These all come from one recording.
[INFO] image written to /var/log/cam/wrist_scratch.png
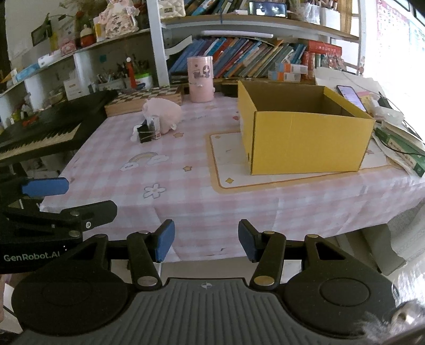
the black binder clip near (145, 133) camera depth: 46 centimetres
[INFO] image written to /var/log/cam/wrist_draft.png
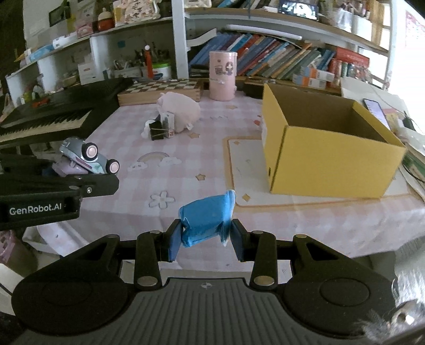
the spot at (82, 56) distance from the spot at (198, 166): 112 centimetres
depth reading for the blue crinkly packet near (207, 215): 14 centimetres
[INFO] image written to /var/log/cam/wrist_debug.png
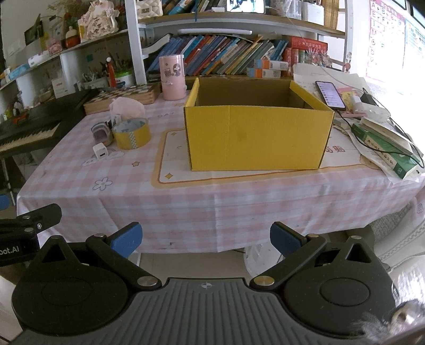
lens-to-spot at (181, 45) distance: 72 centimetres
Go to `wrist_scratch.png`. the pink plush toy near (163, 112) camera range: 46 centimetres
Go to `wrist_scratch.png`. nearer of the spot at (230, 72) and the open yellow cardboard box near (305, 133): The open yellow cardboard box near (305, 133)
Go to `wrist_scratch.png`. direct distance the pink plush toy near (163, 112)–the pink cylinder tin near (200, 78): 25 centimetres
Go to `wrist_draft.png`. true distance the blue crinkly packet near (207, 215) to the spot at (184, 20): 72 centimetres
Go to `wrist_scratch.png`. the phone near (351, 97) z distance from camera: 53 centimetres
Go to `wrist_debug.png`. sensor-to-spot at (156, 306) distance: 4 centimetres
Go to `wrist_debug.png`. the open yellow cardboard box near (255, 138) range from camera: 30 centimetres
